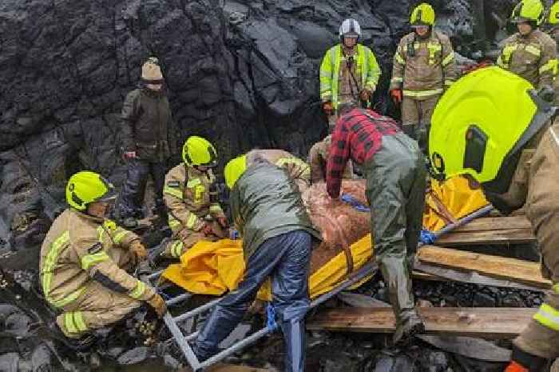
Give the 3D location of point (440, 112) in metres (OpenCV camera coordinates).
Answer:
(0.81, -0.37, 2.61)

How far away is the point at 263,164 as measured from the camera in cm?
427

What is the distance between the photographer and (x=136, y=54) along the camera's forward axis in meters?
7.35

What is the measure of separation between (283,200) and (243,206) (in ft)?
1.13

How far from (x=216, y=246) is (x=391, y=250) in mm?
1808

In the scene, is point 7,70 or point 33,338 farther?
point 7,70

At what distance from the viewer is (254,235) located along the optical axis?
389 centimetres

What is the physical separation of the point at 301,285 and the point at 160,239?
3.02 metres

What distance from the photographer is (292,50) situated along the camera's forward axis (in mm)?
8492

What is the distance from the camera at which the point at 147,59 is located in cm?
739

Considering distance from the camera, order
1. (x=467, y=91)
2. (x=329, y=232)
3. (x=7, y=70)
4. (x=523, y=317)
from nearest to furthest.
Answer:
1. (x=467, y=91)
2. (x=523, y=317)
3. (x=329, y=232)
4. (x=7, y=70)

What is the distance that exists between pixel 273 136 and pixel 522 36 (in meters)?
3.88

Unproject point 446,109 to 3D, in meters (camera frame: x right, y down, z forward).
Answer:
(0.82, -0.38, 2.56)

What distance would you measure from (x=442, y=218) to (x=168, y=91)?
4351 millimetres

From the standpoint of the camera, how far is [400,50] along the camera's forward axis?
24.9 ft

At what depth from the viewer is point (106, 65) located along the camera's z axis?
23.8ft

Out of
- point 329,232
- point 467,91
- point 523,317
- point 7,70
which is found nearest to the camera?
point 467,91

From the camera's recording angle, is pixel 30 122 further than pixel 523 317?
Yes

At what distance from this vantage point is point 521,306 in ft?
15.2

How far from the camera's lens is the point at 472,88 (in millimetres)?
2408

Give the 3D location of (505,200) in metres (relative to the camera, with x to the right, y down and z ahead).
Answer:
(1.05, 0.07, 2.42)

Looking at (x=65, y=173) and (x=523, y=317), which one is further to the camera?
(x=65, y=173)

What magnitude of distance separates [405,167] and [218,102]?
180 inches
